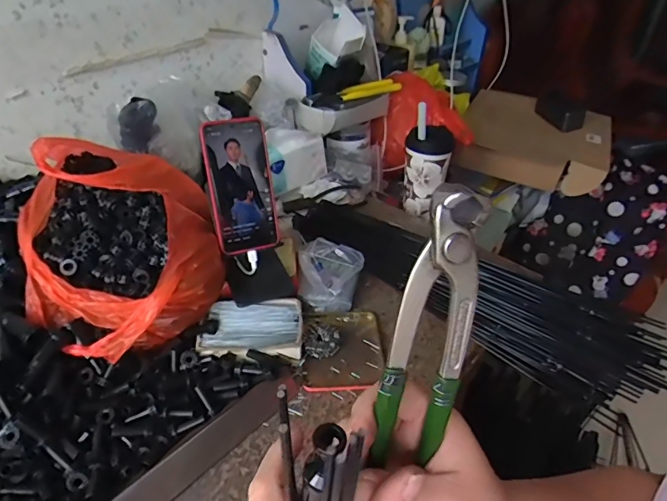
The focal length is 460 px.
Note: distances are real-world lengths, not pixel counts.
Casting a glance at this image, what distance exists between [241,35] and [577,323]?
30.70 inches

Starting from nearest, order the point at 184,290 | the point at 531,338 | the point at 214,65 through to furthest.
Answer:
the point at 184,290, the point at 531,338, the point at 214,65

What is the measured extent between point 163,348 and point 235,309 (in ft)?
0.338

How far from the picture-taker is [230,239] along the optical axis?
1.905ft

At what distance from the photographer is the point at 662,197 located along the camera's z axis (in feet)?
3.918

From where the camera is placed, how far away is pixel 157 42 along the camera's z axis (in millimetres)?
785

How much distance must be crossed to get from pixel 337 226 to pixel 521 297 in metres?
0.311

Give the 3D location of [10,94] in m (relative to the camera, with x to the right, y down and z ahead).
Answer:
(-0.473, -0.228, 0.669)

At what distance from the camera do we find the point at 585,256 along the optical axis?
50.67 inches

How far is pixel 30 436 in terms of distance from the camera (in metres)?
0.426

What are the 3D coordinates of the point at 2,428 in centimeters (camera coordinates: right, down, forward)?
(-31.3, 16.8, 43.2)

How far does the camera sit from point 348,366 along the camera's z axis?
0.564 metres

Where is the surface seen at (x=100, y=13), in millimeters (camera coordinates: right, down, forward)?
(-362, -367, 709)

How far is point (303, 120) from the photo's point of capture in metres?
0.898

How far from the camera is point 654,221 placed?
3.859 feet

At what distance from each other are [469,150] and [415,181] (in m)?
0.218

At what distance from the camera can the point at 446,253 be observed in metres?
0.198

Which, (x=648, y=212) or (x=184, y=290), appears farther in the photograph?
(x=648, y=212)

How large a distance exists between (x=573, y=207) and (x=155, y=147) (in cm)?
109.2

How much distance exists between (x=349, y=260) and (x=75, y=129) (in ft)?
1.641

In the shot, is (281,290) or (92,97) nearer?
(281,290)

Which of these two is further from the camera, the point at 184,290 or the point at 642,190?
the point at 642,190

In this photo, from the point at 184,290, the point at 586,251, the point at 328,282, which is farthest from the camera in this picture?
the point at 586,251
